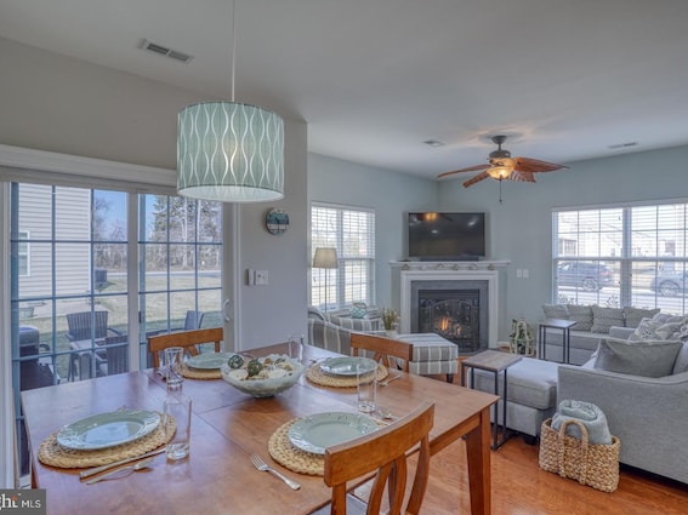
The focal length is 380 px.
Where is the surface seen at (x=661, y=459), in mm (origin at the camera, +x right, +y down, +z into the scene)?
(1886, 1202, 2246)

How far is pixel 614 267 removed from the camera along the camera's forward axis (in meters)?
4.98

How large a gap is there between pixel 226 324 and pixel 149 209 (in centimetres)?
107

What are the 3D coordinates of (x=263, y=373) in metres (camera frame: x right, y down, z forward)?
(-0.33, 0.48, 1.60)

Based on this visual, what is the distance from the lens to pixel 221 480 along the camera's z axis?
1.02m

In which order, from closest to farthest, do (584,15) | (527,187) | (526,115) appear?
(584,15), (526,115), (527,187)

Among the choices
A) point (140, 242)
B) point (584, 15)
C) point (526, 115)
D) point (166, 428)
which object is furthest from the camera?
point (526, 115)

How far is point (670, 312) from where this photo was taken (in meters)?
4.54

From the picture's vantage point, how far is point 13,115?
2.23 meters

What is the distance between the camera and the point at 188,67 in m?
2.52

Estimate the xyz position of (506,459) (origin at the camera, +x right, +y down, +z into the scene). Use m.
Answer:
(1.13, 1.40, 2.64)

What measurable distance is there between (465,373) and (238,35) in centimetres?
284

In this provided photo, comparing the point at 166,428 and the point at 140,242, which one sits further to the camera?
the point at 140,242

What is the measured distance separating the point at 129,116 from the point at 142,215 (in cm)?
67

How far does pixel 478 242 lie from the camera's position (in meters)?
5.97

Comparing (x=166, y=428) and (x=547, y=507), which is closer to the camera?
(x=166, y=428)

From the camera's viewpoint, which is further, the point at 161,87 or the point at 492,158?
the point at 492,158

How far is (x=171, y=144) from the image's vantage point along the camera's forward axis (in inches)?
111

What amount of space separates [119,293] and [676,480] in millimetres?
3692

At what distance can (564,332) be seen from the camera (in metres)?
4.45

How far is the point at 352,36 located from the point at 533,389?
104 inches

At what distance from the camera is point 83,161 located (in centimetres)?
240

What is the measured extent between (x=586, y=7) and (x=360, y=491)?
9.22 ft
